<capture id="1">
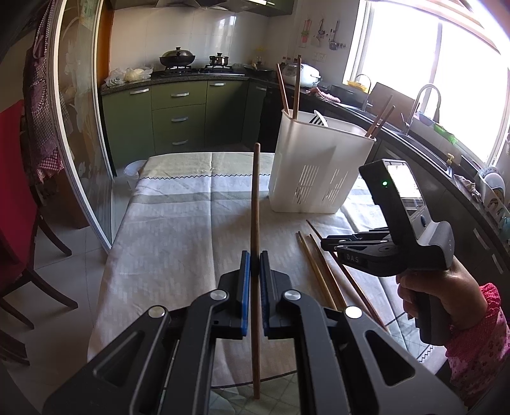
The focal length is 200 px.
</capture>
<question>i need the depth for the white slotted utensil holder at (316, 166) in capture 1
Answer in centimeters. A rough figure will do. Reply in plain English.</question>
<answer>Roughly 27 cm.</answer>
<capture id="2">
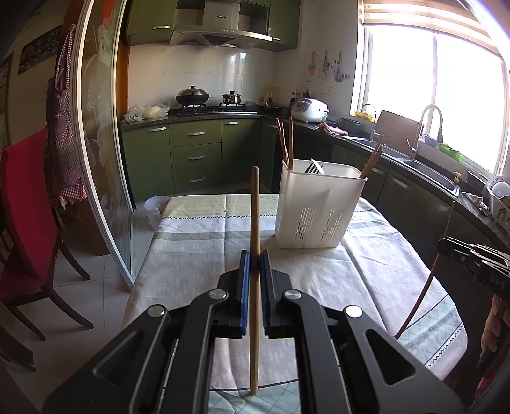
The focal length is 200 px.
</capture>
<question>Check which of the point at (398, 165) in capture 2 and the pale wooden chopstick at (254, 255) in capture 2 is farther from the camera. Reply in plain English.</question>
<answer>The more distant is the point at (398, 165) in capture 2.</answer>
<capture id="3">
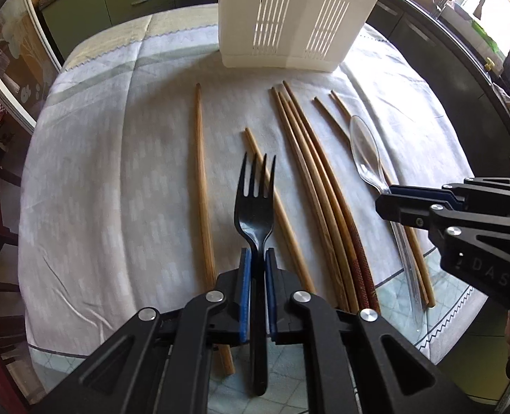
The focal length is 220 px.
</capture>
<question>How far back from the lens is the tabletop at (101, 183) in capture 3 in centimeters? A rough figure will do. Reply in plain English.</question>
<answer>14 cm from the camera.</answer>
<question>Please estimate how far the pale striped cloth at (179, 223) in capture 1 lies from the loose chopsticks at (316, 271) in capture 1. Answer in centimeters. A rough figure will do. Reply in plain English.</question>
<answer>Straight line: 21 cm.</answer>
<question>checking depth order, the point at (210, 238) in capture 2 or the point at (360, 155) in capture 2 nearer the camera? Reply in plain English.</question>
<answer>The nearer one is the point at (210, 238) in capture 2.</answer>
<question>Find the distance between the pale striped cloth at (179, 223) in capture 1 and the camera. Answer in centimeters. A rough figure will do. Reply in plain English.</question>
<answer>Roughly 28 cm from the viewpoint.</answer>
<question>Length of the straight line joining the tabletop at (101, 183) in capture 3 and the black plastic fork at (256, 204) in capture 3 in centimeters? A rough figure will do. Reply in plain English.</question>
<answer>Around 12 cm.</answer>
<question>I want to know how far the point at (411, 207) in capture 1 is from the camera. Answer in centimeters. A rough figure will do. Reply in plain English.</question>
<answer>Close to 13 cm.</answer>
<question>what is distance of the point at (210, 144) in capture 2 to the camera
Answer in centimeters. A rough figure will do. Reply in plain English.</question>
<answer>Estimated at 164 cm.</answer>
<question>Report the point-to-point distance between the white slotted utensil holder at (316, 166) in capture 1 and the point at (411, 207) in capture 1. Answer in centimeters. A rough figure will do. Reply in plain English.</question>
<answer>The distance is about 15 cm.</answer>
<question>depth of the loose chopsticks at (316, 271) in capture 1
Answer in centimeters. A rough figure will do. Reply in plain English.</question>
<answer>I'd estimate 25 cm.</answer>
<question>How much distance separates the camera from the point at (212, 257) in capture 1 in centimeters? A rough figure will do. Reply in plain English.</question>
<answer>25 cm or so.</answer>
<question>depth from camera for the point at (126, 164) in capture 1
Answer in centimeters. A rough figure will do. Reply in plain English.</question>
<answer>Close to 143 cm.</answer>
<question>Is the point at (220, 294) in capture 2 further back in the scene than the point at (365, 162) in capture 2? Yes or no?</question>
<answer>No</answer>
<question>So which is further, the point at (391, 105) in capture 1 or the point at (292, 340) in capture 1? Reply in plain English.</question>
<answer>The point at (391, 105) in capture 1.</answer>
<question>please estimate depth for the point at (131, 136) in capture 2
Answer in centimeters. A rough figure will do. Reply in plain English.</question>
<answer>126 cm, roughly.</answer>
